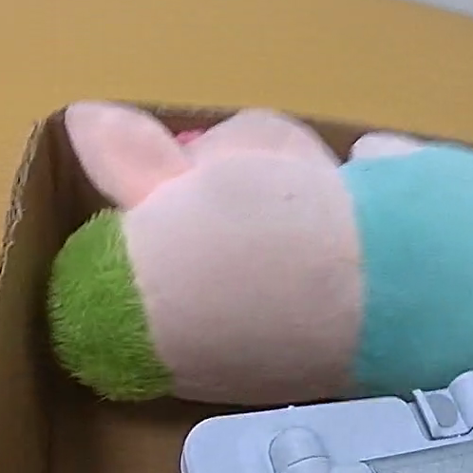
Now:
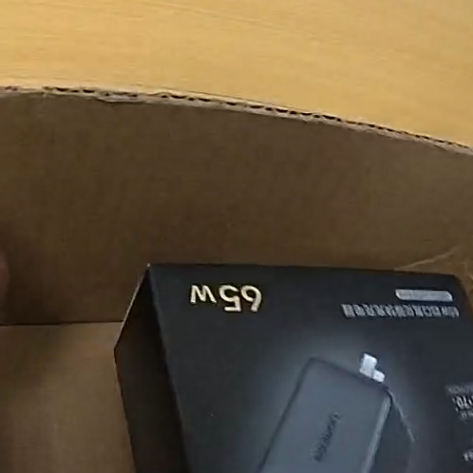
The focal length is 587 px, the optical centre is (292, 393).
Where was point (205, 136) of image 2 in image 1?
out of view
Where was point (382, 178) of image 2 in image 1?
out of view
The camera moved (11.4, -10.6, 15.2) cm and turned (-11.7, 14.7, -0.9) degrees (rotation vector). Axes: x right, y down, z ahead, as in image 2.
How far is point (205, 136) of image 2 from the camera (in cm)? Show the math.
Match in image 1: out of view, so can't triangulate
Depth ≈ 11.5 cm
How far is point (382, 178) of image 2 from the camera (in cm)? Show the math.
Match in image 1: out of view, so can't triangulate
Depth ≈ 14.3 cm
